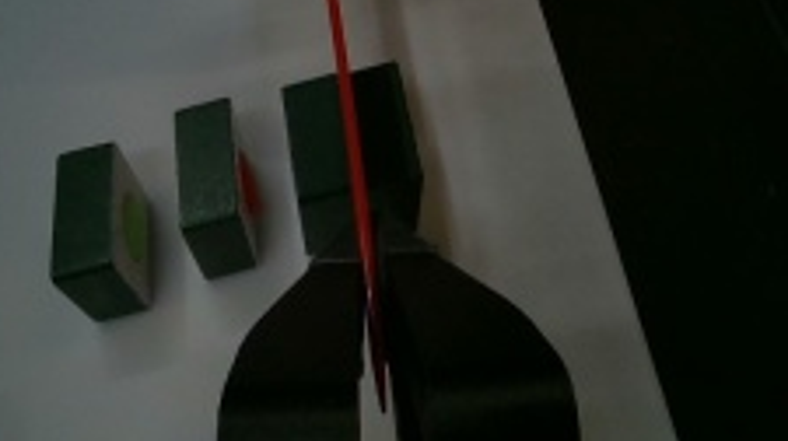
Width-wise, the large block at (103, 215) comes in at 0.03 metres.
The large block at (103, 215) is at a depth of 0.16 metres.
